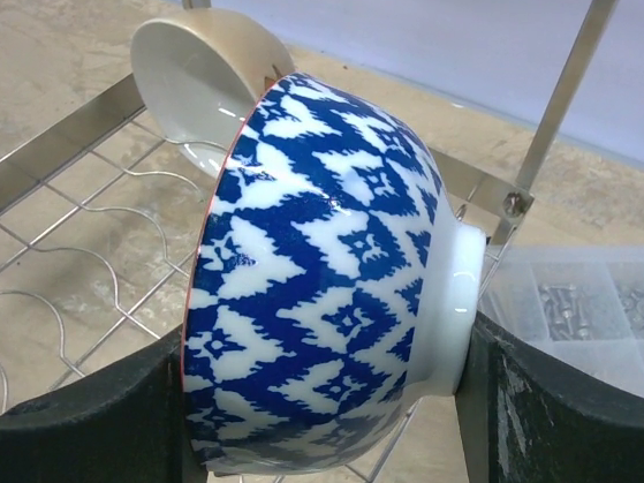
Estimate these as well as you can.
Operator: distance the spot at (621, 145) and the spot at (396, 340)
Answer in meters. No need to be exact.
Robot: about 0.43m
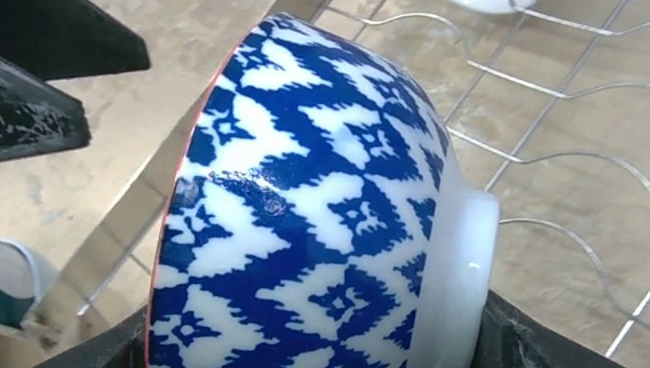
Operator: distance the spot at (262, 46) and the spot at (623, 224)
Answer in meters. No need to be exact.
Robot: about 0.23m
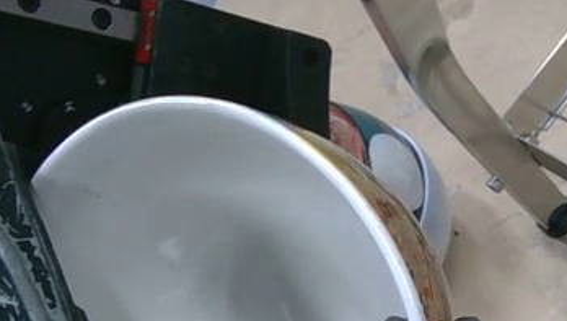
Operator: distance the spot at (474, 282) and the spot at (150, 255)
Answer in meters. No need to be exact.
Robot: about 0.26m
